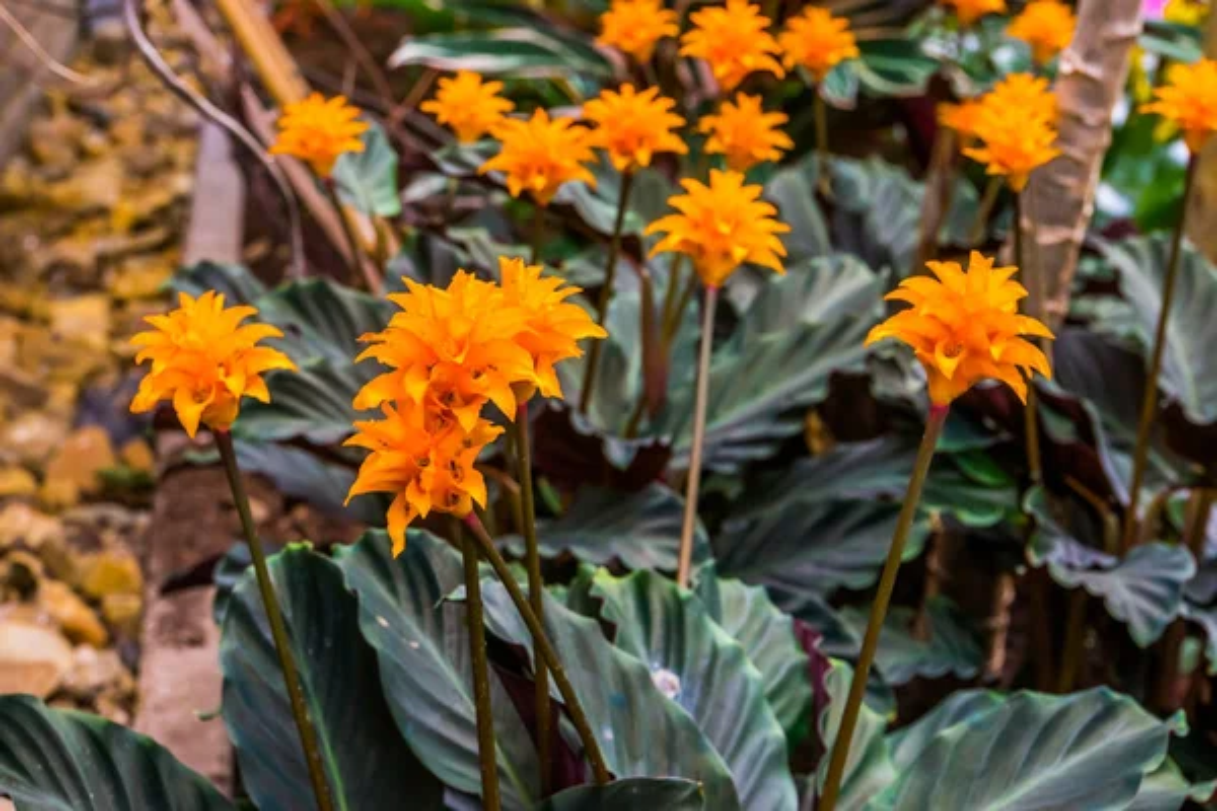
[request] How long is the cluster of orange flowers near column 457, row 384 in actual size? Answer in millimetres.
[reply] Around 91 mm.
[request] Is the orange flower head near column 966, row 327's width bigger than 100 mm? Yes or no?
[reply] No.
[request] Which of the two, the cluster of orange flowers near column 457, row 384 or the green stem near column 1155, row 365, is further from the camera?
[reply] The green stem.
[request] depth of the orange flower head near column 966, row 327
Answer in millimetres.
[reply] Around 640 mm.
